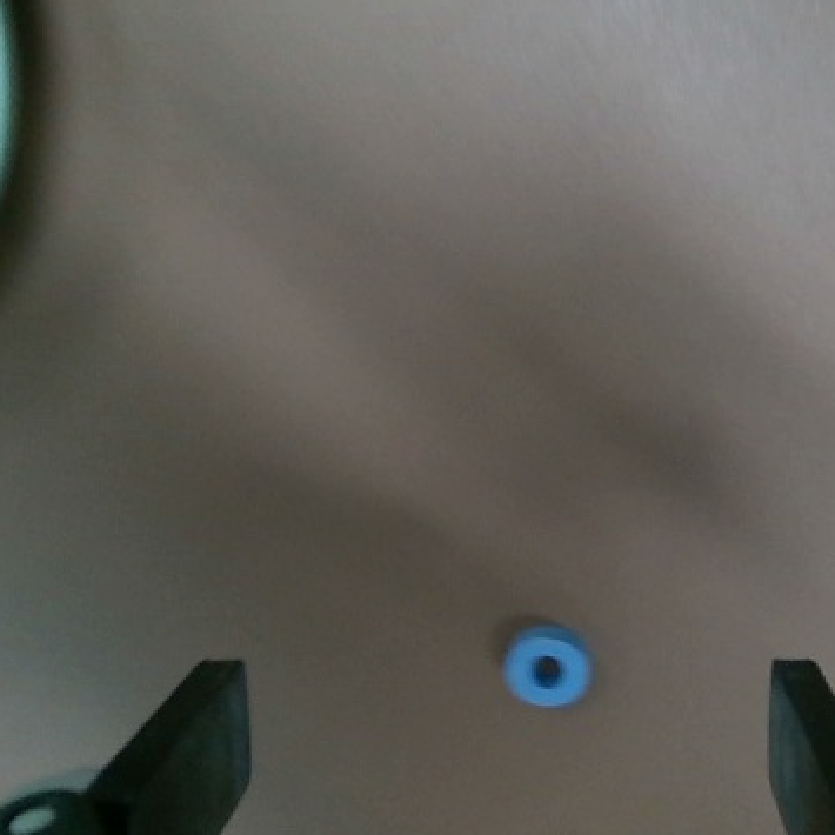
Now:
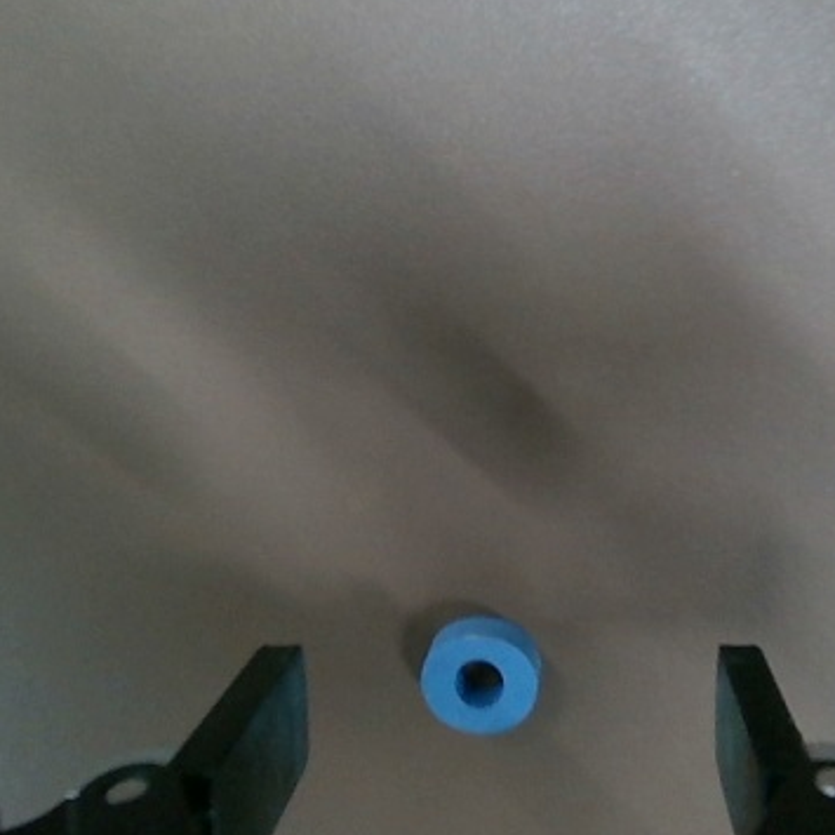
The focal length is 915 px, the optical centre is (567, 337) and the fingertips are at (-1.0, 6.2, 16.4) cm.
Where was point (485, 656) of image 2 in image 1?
[550, 653]
